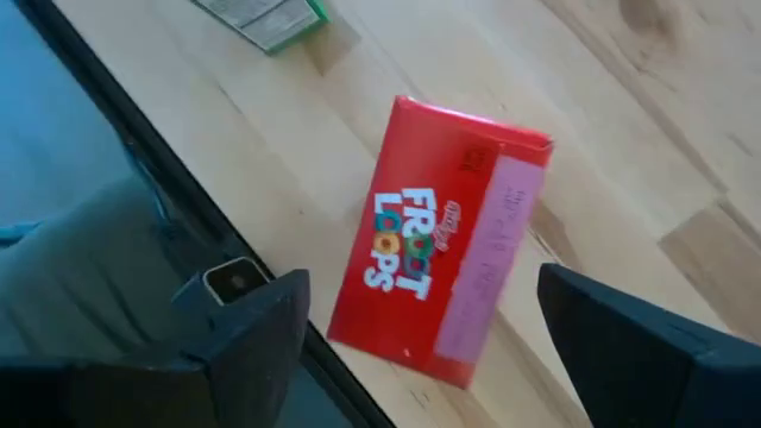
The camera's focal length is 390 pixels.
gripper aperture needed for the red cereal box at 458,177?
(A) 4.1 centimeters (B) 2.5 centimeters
(A)
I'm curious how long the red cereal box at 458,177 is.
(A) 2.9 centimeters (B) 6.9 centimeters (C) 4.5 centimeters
(B)
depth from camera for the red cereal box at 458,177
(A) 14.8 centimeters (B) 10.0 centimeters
(B)
